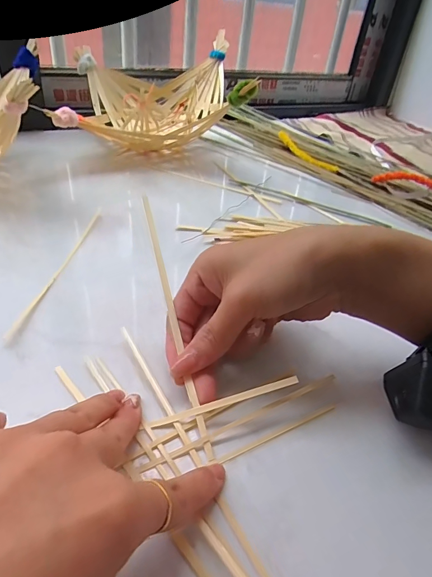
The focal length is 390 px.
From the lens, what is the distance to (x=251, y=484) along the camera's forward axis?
182mm

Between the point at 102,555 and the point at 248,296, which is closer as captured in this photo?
the point at 102,555

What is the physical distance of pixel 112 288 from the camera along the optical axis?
0.922ft

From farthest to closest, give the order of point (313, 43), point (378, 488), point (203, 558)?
1. point (313, 43)
2. point (378, 488)
3. point (203, 558)

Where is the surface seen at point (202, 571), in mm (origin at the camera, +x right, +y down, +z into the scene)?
(-5, 110, 152)

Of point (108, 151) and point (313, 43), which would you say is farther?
point (313, 43)

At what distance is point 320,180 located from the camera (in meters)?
0.483

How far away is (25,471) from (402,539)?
161mm

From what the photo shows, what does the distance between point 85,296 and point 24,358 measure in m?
0.062

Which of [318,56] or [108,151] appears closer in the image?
[108,151]

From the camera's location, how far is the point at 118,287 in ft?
0.926

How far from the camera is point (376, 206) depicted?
0.439m

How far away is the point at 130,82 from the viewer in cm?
55.1

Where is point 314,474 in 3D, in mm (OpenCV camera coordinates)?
(48, 90, 190)

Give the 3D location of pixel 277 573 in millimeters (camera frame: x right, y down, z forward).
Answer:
(25, 113, 155)

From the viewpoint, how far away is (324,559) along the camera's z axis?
16.2 centimetres

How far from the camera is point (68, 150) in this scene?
1.619 feet

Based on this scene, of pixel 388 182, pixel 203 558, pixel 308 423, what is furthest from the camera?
pixel 388 182

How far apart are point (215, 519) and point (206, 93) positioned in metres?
0.519

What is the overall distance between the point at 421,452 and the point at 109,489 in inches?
6.38

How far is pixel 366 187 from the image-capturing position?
46.7 centimetres

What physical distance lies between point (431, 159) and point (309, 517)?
0.581 m
